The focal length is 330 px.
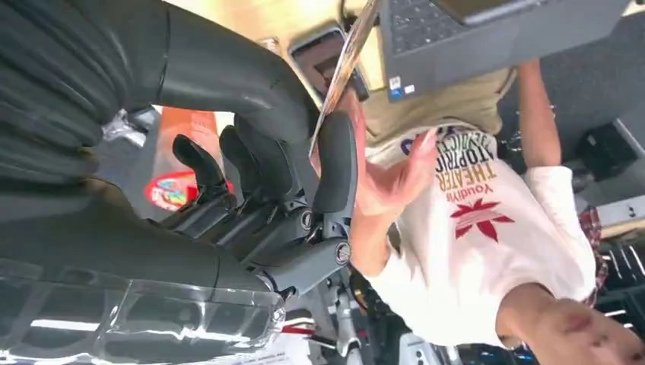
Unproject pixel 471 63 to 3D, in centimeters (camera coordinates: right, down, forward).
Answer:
(24.2, -19.7, 53.1)

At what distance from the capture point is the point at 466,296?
2.157ft

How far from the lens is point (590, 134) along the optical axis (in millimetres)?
2569

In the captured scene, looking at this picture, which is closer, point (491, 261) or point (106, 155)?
point (491, 261)

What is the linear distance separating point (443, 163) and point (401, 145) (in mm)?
130

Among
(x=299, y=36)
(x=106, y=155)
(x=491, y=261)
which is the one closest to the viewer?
(x=299, y=36)

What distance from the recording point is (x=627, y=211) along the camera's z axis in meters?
2.282

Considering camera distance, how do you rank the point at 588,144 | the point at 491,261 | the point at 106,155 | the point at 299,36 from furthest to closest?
the point at 588,144, the point at 106,155, the point at 491,261, the point at 299,36

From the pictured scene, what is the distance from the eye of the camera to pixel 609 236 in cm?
246.3

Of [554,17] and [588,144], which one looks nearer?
[554,17]

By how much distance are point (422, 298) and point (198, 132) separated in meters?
0.560

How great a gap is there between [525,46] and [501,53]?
0.038 m

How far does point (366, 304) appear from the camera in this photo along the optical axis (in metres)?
1.860

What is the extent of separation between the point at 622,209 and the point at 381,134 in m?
2.437

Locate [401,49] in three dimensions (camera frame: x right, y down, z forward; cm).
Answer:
(11.5, -19.7, 47.8)

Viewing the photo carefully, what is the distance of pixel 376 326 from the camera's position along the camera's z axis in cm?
179.5

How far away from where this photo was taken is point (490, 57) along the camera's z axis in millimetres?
529

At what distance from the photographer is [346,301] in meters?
1.788

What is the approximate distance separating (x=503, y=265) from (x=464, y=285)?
0.085 meters

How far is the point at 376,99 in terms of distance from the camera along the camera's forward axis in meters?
0.771

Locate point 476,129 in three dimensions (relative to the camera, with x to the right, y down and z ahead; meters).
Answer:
(0.402, -0.145, 0.860)

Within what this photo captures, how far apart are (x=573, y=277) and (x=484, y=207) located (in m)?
0.206

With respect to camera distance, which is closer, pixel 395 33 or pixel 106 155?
pixel 395 33
